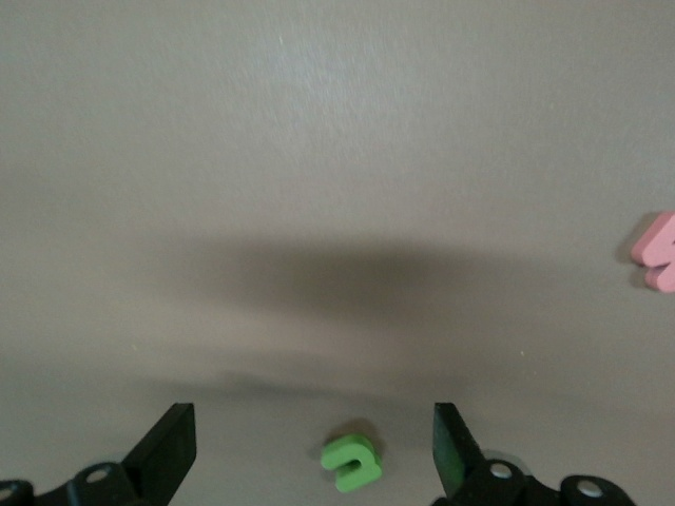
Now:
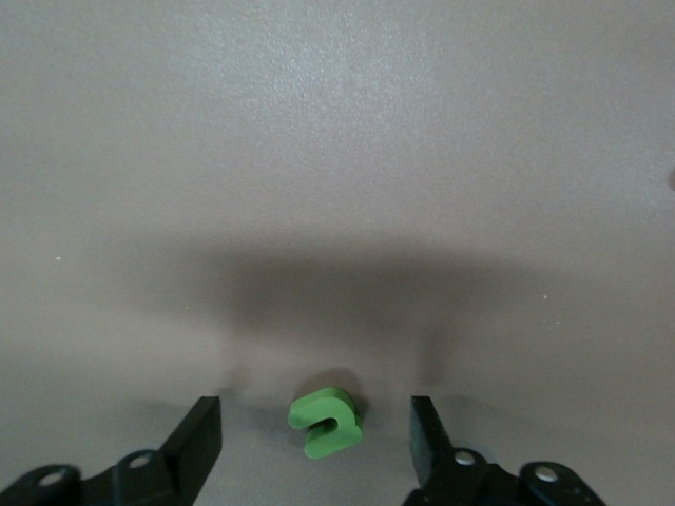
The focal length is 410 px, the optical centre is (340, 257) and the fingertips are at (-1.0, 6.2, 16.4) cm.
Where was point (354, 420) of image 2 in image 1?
[374, 460]
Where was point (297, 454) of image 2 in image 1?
[330, 488]
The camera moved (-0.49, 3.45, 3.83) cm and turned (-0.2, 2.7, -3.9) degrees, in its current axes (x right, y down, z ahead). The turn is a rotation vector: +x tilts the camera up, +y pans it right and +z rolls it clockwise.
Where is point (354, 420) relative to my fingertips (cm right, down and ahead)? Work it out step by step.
Match in image 1: (374, 460)
Lens distortion: small
Without the rotation = (374, 460) rotated by (0.2, -2.7, 3.9) degrees = (341, 459)
Disparity in y = 459 - 420 = 39 px
Pixels from centre = 459 - 257 = 202 px
Depth = (focal length · move down - pixels from centre · move ahead) / disparity = (410 · 3.45 - 202 · 3.83) / 39 = (1414.5 - 773.66) / 39 = 640.84 / 39 = 16.4 cm
Right of the camera = (x - centre x) · depth / focal length = (354 - 340) · 16.4 / 410 = 0.6 cm
Down from the camera = (y - centre y) · depth / focal length = (420 - 257) · 16.4 / 410 = 6.5 cm
From the fingertips = (right, down, depth) - fingertips = (0.6, 6.5, 16.4) - (-1.0, 6.2, 16.4) = (1.6, 0.3, 0.0) cm
Between the fingers? yes
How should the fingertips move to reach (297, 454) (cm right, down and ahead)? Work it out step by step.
Match in image 1: (330, 488)
Lens distortion: small
Without the rotation = (330, 488) rotated by (0.2, -2.7, 3.9) degrees = (295, 485)
Disparity in y = 485 - 454 = 31 px
Pixels from centre = 485 - 257 = 228 px
Depth = (focal length · move down - pixels from centre · move ahead) / disparity = (410 · 3.45 - 228 · 3.83) / 31 = (1414.5 - 873.24) / 31 = 541.26 / 31 = 17.5 cm
Right of the camera = (x - centre x) · depth / focal length = (297 - 340) · 17.5 / 410 = -1.8 cm
Down from the camera = (y - centre y) · depth / focal length = (454 - 257) · 17.5 / 410 = 8.4 cm
From the fingertips = (right, down, depth) - fingertips = (-1.8, 8.4, 17.5) - (-1.0, 6.2, 16.4) = (-0.8, 2.2, 1.1) cm
Between the fingers? no
